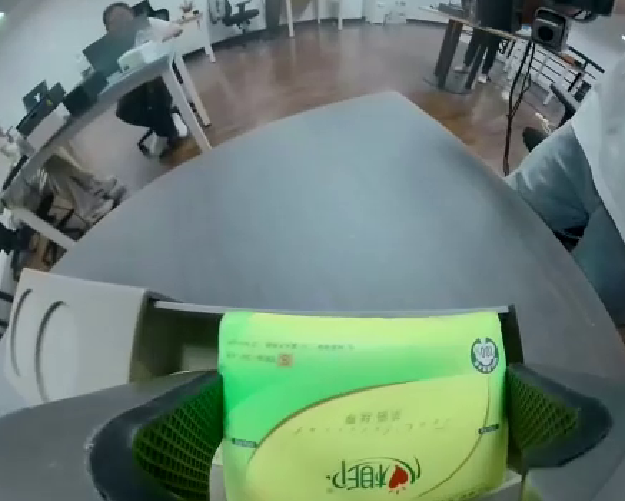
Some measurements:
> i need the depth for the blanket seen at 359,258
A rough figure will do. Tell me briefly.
I don't see the blanket anywhere in the frame.
